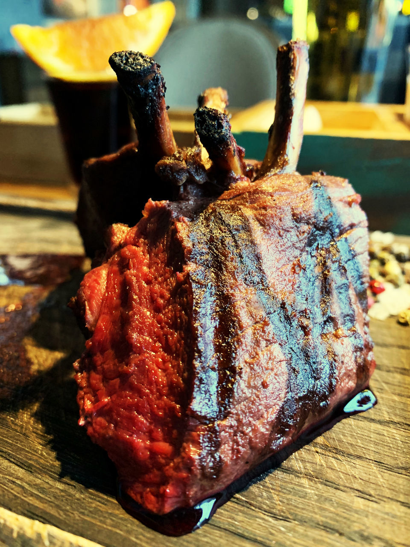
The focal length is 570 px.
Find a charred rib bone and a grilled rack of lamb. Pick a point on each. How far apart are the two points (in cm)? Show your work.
Charred rib bone: at (288, 109), depth ≈ 16.7 cm
Grilled rack of lamb: at (217, 294), depth ≈ 13.5 cm
Gap across the image ≈ 5.7 cm
Depth gap = 16.7 - 13.5 = 3.2 cm
Distance = √(gap across the image² + depth gap²) = √(5.7² + 3.2²) = 6.5 cm
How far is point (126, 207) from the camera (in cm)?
17.7
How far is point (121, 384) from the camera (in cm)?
13.6
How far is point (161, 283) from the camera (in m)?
0.140
